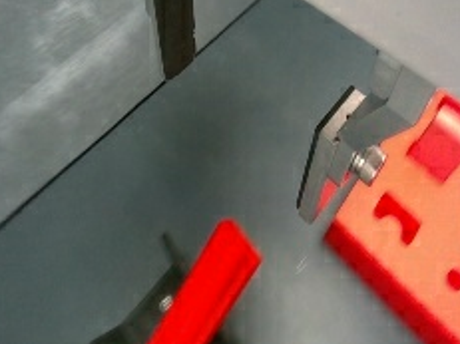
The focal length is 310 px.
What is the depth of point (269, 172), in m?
0.395
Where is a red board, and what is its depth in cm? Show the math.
Position in the image: (222, 271)
Edge pixels: (170, 308), (215, 335)
Size in pixels = √((215 − 170)² + (335 − 308)²) = 52 px
Actual size ≈ 4.4 cm
Depth = focal length × actual size / size in pixels = 310 × 4.4 / 52 = 26.2 cm
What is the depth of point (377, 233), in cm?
31.2
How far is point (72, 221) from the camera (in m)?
0.376
